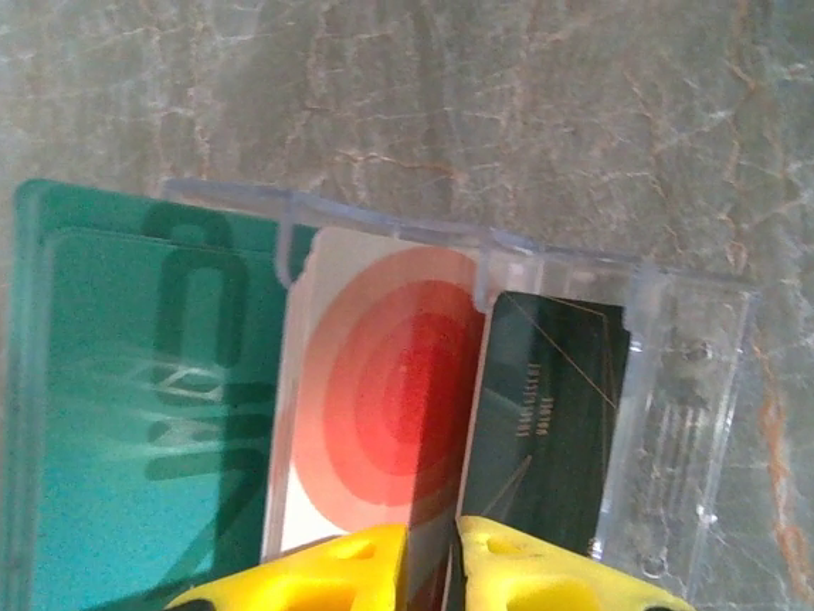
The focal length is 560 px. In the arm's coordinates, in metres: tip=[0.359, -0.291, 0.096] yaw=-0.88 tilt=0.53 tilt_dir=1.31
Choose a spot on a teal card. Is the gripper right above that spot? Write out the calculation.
Teal card: at (125, 425)
Going straight down, the gripper lands at: (442, 525)
Error right in the image ≈ -0.036 m
Error up in the image ≈ 0.024 m
Image right, in the arm's axes = (cos(yaw), sin(yaw)) = (cos(-0.88), sin(-0.88)) = (0.637, -0.771)
Image up, in the arm's axes = (-sin(yaw), cos(yaw)) = (0.771, 0.637)
Move = error right × image right + error up × image up = -0.036 × (0.637, -0.771) + 0.024 × (0.771, 0.637) = (-0.004, 0.043) m
Goal = tip + move = (0.359, -0.291) + (-0.004, 0.043) = (0.355, -0.248) m
Length of the move = √((-0.004)² + 0.043²) = 0.043 m
Lined up (within 0.02 m)? 0.043 ≥ 0.02, so no
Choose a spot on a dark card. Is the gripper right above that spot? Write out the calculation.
Dark card: at (543, 411)
Going straight down, the gripper lands at: (442, 525)
Error right in the image ≈ 0.017 m
Error up in the image ≈ 0.021 m
Image right, in the arm's axes = (cos(yaw), sin(yaw)) = (cos(-0.88), sin(-0.88)) = (0.637, -0.771)
Image up, in the arm's axes = (-sin(yaw), cos(yaw)) = (0.771, 0.637)
Move = error right × image right + error up × image up = 0.017 × (0.637, -0.771) + 0.021 × (0.771, 0.637) = (0.027, 0.000) m
Goal = tip + move = (0.359, -0.291) + (0.027, 0.000) = (0.386, -0.291) m
Length of the move = √(0.027² + 0.000²) = 0.027 m
Lined up (within 0.02 m)? 0.027 ≥ 0.02, so no
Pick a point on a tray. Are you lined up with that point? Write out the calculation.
Tray: at (678, 425)
Going straight down, the gripper lands at: (442, 525)
Error right in the image ≈ 0.047 m
Error up in the image ≈ 0.009 m
Image right, in the arm's axes = (cos(yaw), sin(yaw)) = (cos(-0.88), sin(-0.88)) = (0.637, -0.771)
Image up, in the arm's axes = (-sin(yaw), cos(yaw)) = (0.771, 0.637)
Move = error right × image right + error up × image up = 0.047 × (0.637, -0.771) + 0.009 × (0.771, 0.637) = (0.037, -0.031) m
Goal = tip + move = (0.359, -0.291) + (0.037, -0.031) = (0.396, -0.322) m
Length of the move = √(0.037² + (-0.031)²) = 0.048 m
Lined up (within 0.02 m)? 0.048 ≥ 0.02, so no
